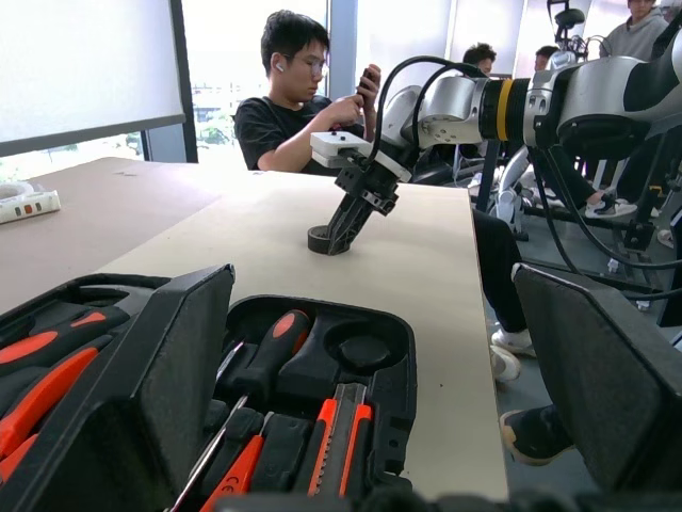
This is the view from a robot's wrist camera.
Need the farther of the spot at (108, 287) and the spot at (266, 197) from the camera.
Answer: spot at (266, 197)
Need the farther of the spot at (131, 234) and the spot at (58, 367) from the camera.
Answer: spot at (131, 234)
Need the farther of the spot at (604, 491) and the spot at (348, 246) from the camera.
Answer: spot at (348, 246)
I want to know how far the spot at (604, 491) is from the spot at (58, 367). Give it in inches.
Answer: 11
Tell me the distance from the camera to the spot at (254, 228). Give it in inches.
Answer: 22
